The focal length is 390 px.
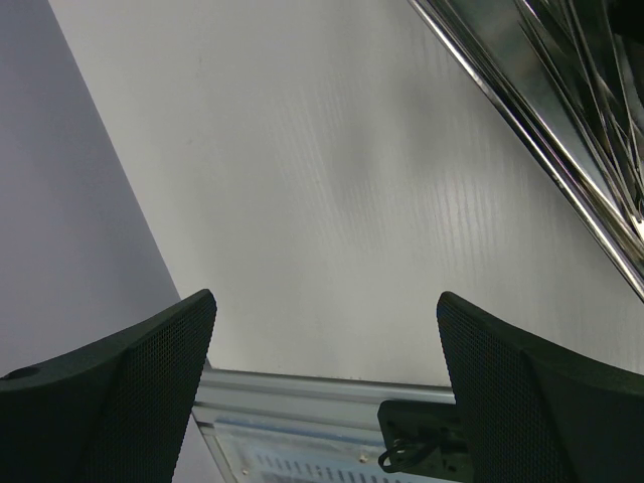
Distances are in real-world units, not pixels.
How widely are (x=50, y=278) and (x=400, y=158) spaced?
268 millimetres

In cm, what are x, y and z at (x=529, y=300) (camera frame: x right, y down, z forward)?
(11.6, 3.2, 22.4)

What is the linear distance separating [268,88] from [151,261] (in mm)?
190

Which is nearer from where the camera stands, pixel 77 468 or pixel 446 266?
pixel 77 468

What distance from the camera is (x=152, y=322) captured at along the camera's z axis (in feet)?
0.353

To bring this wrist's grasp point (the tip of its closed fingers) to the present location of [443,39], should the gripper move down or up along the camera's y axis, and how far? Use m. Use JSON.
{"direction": "up", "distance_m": 0.098}

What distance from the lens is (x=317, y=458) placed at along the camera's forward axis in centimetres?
35.8

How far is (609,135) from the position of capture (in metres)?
0.174

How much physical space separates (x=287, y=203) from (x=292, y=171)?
0.023m

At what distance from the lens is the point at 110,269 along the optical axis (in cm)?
33.2

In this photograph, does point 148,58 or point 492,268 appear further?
point 148,58

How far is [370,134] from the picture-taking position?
0.216 meters

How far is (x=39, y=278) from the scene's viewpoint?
0.283m

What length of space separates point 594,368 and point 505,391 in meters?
0.021

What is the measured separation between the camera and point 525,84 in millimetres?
179

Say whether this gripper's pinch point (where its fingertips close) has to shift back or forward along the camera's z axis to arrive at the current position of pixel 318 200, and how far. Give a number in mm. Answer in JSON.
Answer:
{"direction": "forward", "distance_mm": 98}

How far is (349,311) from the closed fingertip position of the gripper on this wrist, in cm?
13.1

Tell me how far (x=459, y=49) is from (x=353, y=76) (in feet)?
0.232

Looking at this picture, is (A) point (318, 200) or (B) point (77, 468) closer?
(B) point (77, 468)

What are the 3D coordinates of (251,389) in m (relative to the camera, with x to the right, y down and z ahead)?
(-0.071, 0.133, 0.357)

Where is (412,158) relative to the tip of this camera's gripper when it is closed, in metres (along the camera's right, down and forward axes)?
(0.047, -0.067, 0.065)

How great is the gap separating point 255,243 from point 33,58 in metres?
0.206

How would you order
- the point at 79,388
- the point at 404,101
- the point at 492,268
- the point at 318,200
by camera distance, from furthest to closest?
the point at 318,200 → the point at 492,268 → the point at 404,101 → the point at 79,388

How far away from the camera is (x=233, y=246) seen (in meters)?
0.290

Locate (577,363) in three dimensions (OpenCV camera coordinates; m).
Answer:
(0.051, 0.025, 0.080)

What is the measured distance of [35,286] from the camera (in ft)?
0.921

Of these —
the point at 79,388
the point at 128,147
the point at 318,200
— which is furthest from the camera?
the point at 128,147
